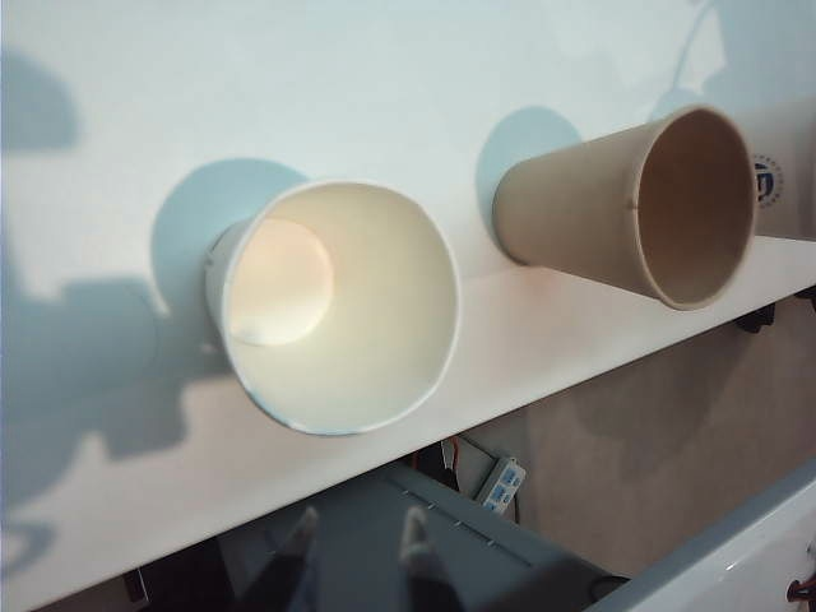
**To crop the tan cup @ x=681, y=217 out of the photo while keeping the power strip @ x=505, y=478, which edge should you trim from: top or bottom?**
Top

**Relative to the tan cup @ x=681, y=217, is steering to the left a move toward or away from it?**
Away from

**With only the camera's flash lighting them and equally reflective surfaces, which should I tell someone will look dimmer, the tan cup @ x=681, y=217 or the power strip @ x=505, y=478?**
The power strip

**Of the power strip @ x=505, y=478 or the white cup @ x=333, y=287, which would a left-moving sweep hit last?**
The white cup

**Sweeping your eyes across this photo in one direction, from which side, right or left, should you start so that the white cup @ x=333, y=287 is seen before the tan cup @ x=681, y=217?**
Left

